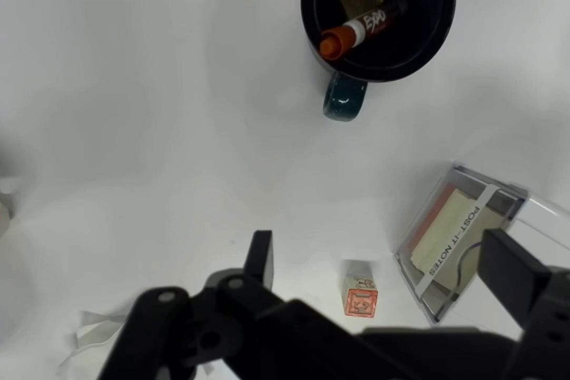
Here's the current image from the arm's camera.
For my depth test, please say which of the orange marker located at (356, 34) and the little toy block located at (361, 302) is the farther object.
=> little toy block
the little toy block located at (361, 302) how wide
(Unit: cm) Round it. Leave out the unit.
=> 3
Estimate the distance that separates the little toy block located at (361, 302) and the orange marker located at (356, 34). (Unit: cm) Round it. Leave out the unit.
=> 25
